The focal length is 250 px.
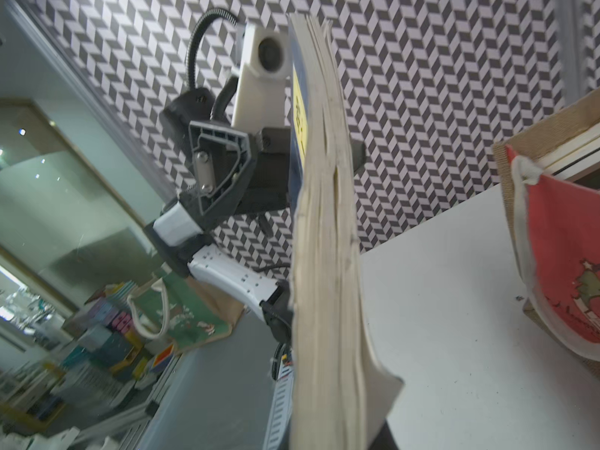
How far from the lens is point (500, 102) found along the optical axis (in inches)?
22.18

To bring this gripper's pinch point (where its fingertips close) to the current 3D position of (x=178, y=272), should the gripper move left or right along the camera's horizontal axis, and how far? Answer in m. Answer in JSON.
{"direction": "left", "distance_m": 0.213}

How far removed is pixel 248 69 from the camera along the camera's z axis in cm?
21.2

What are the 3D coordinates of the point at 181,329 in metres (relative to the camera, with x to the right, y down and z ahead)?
(-0.335, 0.282, 0.738)

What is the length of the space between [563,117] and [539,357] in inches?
10.33

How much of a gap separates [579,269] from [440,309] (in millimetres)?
246

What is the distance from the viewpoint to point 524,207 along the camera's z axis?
218mm

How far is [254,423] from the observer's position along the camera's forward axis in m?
0.44

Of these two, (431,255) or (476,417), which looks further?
(431,255)

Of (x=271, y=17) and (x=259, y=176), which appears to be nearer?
(x=259, y=176)

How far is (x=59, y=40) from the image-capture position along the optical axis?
1.927 feet

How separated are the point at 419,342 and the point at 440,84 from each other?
517mm

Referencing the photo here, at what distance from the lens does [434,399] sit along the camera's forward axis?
1.031 ft

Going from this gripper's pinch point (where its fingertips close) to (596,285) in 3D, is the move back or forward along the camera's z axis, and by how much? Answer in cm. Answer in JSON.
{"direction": "forward", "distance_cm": 9.4}

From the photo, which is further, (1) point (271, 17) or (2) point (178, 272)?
(1) point (271, 17)

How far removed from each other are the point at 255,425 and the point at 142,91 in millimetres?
697

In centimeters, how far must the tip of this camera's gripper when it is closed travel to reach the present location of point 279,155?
17.3

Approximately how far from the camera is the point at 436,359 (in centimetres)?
35.4

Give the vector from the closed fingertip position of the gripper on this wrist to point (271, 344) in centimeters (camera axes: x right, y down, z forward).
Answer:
(-7.1, 20.9, 49.4)

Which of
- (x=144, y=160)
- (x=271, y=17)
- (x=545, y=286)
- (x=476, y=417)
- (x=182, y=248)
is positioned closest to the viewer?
(x=545, y=286)

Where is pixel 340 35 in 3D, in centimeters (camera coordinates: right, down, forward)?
(8.9, -37.3, 53.9)

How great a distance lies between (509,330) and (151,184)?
0.81 m

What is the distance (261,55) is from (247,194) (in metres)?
0.10

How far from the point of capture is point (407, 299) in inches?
18.87

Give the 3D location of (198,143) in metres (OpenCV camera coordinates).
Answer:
(-0.089, -0.068, 0.235)

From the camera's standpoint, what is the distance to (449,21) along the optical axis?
1.680 feet

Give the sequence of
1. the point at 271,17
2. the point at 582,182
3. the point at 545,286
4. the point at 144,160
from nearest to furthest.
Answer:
the point at 582,182
the point at 545,286
the point at 271,17
the point at 144,160
